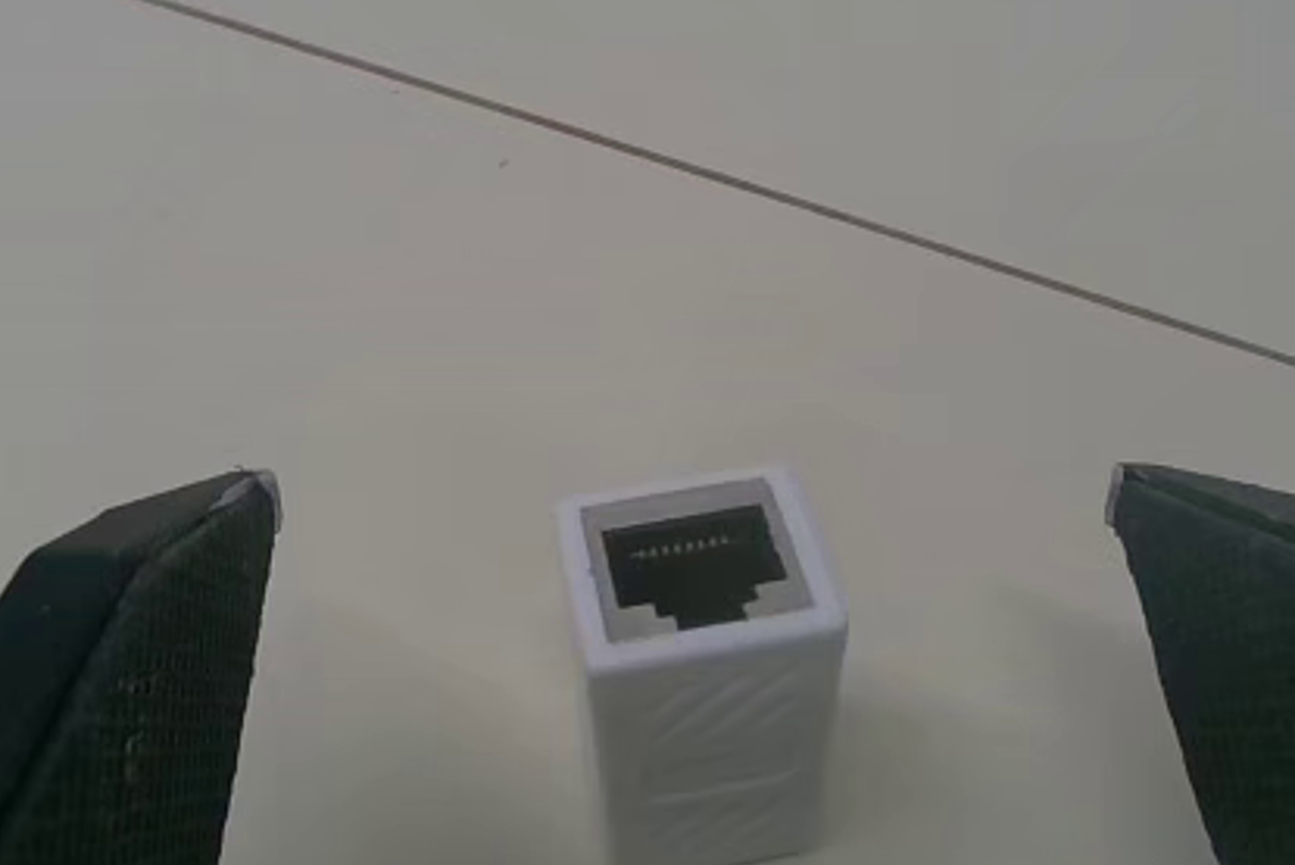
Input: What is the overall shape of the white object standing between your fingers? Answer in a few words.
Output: An upright rectangular block
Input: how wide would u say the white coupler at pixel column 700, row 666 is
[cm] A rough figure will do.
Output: My estimate is 2 cm.
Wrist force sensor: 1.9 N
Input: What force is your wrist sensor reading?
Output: My wrist sensor is reading 1.9 N.
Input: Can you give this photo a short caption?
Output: Network coupler between gripper fingers
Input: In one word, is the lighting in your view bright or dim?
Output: Dim
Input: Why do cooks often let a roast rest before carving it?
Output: Resting helps the meat hold on to its juices when it is cut.
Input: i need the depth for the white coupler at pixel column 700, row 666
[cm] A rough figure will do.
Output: It's about 9 cm away.
